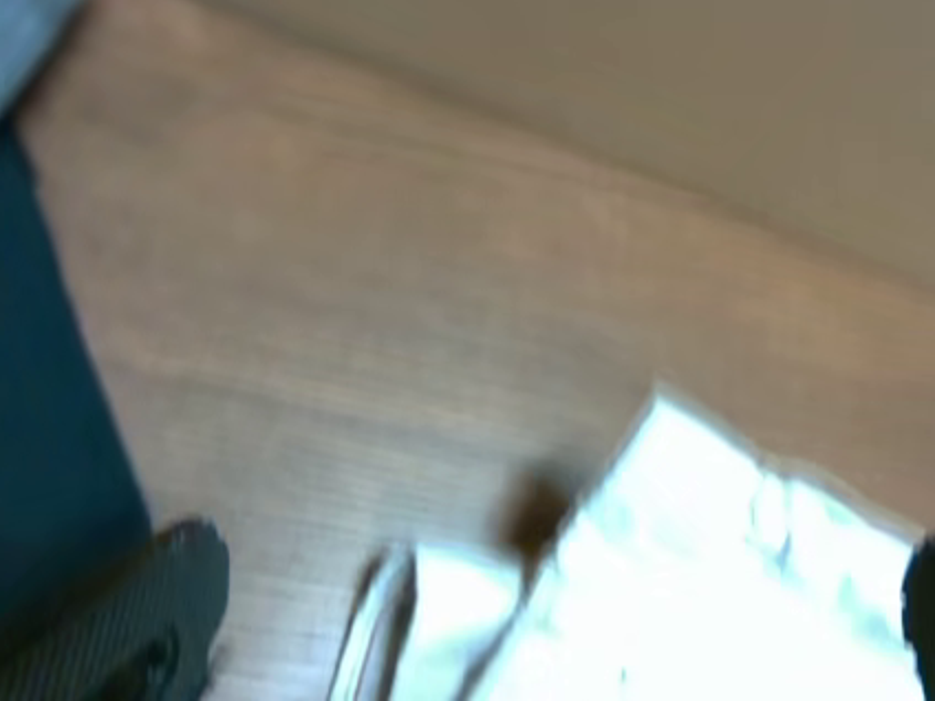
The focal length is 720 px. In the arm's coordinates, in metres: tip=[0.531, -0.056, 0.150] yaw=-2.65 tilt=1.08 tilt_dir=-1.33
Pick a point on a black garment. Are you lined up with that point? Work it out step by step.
Black garment: pixel (3, 501)
Going straight down, the gripper lands at: (346, 668)
Offset right in the picture ≈ -0.100 m
Offset up in the picture ≈ 0.034 m
Picture right, in the arm's axes = (cos(yaw), sin(yaw)) = (cos(-2.65), sin(-2.65)) = (-0.882, -0.472)
Picture up, in the arm's axes = (-sin(yaw), cos(yaw)) = (0.472, -0.882)
Move = offset right × picture right + offset up × picture up = -0.100 × (-0.882, -0.472) + 0.034 × (0.472, -0.882) = (0.104, 0.017) m
Target = tip + move = (0.531, -0.056) + (0.104, 0.017) = (0.635, -0.039) m
Length of the move = √(0.104² + 0.017²) = 0.105 m
Lined up (within 0.02 m)? 0.105 ≥ 0.02, so no
